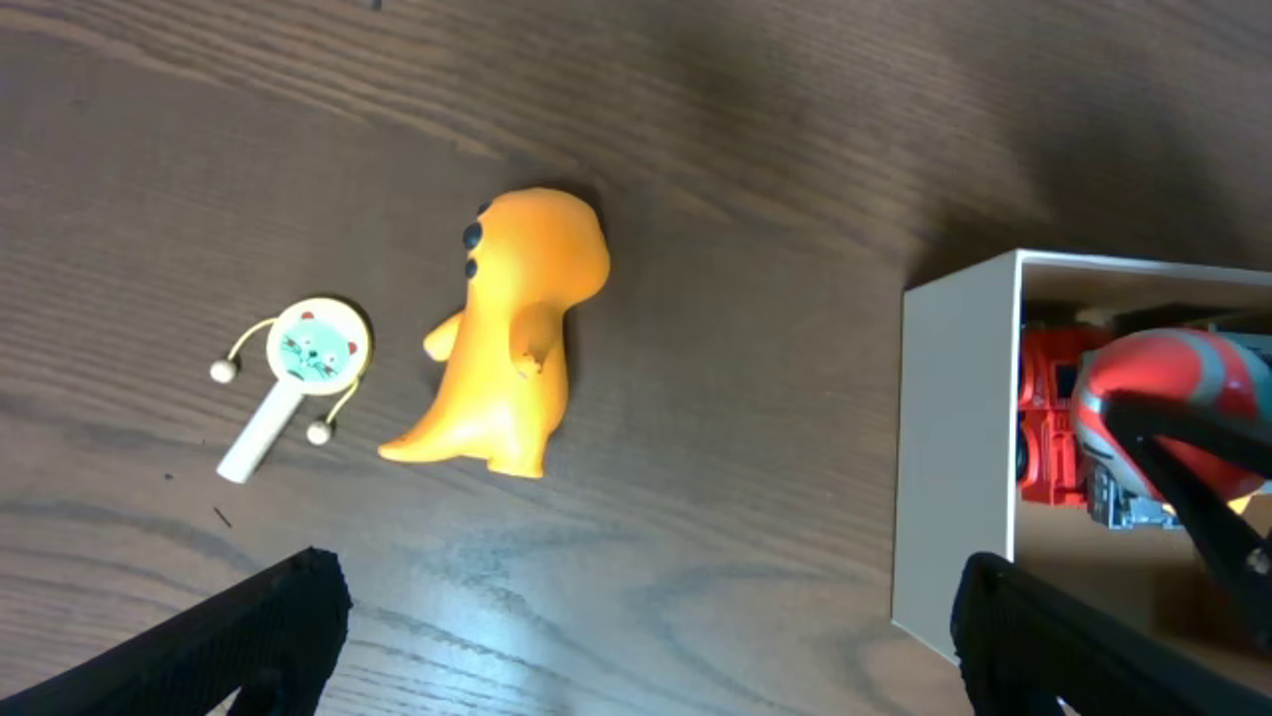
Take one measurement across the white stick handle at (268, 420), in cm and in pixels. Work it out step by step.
Actual size ≈ 5.5 cm
Opposite edges: (229, 478), (292, 386)
Size in the image = √((292 - 229)² + (478 - 386)²) = 112 px
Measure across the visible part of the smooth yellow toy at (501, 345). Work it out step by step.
Actual size ≈ 12.9 cm
Opposite edges: (463, 454), (557, 191)
Size in the image = √((557 - 463)² + (454 - 191)²) = 279 px
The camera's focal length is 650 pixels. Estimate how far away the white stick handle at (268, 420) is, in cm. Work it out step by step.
Distance = focal length · actual size / size in the image = 650 · 5.5 / 112 = 31.9 cm
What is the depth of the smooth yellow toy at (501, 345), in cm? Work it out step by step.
Distance = focal length · actual size / size in the image = 650 · 12.9 / 279 = 30.1 cm
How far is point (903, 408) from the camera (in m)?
0.36
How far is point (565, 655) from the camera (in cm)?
33.9
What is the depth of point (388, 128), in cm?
35.3
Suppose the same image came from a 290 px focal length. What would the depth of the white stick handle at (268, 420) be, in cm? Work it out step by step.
Distance = focal length · actual size / size in the image = 290 · 5.5 / 112 = 14.2 cm
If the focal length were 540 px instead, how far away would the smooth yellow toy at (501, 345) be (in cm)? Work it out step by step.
Distance = focal length · actual size / size in the image = 540 · 12.9 / 279 = 25.0 cm
